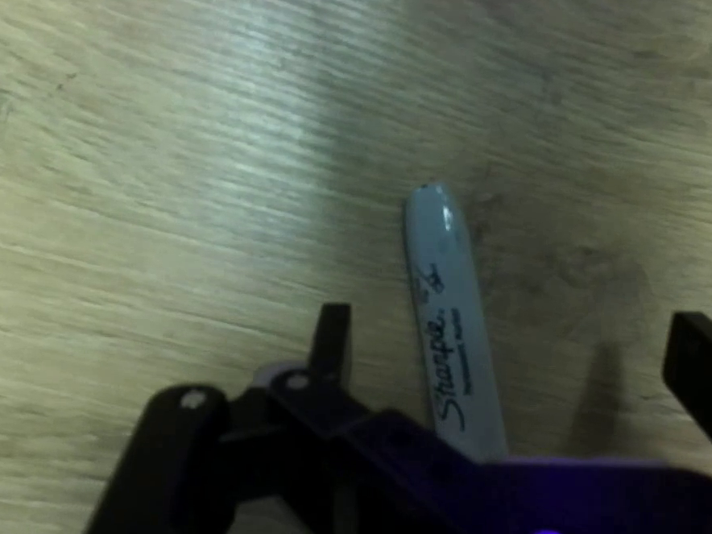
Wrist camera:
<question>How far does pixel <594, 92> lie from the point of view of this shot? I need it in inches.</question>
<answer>7.7 in, roughly.</answer>
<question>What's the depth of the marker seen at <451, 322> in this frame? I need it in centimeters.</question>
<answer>Its depth is about 17.7 cm.</answer>
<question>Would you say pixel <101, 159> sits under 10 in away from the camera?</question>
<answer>yes</answer>
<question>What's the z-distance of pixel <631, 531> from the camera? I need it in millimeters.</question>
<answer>Looks like 81 mm.</answer>
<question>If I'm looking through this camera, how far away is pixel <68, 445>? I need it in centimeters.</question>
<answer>About 18.0 cm from the camera.</answer>
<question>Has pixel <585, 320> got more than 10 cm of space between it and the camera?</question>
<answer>yes</answer>
